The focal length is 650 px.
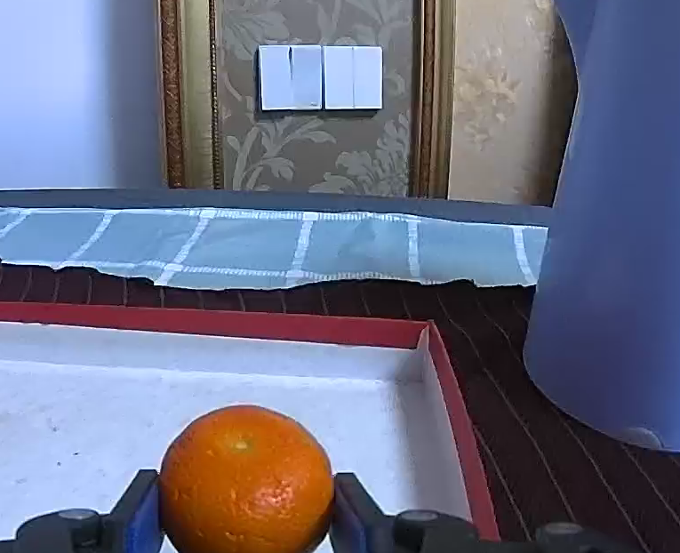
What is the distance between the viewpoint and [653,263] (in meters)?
0.29

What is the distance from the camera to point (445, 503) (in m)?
0.25

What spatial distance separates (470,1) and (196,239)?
0.66 m

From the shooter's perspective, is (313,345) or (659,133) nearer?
(659,133)

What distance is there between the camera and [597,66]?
297mm

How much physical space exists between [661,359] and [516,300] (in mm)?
153

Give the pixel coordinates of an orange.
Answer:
(245,491)

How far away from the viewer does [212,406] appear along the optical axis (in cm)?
31.1

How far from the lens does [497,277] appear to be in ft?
1.62

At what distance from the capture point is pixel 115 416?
29.9 cm

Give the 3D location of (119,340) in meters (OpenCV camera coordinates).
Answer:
(-0.116, 0.033, 0.336)

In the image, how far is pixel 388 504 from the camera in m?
0.26

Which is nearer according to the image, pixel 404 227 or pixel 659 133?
pixel 659 133

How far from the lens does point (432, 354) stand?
1.060 ft

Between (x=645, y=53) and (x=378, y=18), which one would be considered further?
(x=378, y=18)

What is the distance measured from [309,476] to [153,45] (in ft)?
2.91

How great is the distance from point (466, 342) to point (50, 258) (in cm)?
32.6

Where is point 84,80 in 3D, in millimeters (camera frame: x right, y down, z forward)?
(-363, -291, 888)
